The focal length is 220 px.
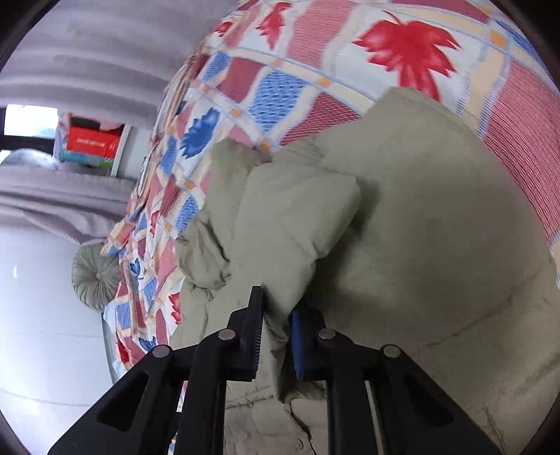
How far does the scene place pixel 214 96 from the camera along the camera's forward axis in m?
0.394

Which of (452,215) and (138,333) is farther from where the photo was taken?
(138,333)

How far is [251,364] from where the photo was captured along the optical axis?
2.64 inches

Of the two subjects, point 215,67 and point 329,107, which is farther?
point 215,67

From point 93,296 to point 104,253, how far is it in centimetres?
24.3

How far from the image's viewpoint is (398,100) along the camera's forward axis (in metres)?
0.131

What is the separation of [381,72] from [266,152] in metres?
0.181

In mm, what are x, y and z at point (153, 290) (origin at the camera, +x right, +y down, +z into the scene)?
(-344, 147, 532)

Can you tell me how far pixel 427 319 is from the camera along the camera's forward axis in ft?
0.350

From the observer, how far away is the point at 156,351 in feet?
0.217

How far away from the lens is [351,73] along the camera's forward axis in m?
0.177

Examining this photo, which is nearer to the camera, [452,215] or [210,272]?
[452,215]

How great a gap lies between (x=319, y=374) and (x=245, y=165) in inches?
8.26

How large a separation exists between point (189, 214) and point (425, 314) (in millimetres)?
425

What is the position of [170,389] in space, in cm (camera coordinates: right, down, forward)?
(-3.6, 5.2, 5.5)

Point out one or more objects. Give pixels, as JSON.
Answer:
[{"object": "sleeve", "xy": [290, 217]}, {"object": "red box", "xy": [92, 141]}]

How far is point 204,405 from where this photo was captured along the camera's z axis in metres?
0.045

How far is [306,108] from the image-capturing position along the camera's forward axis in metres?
0.232
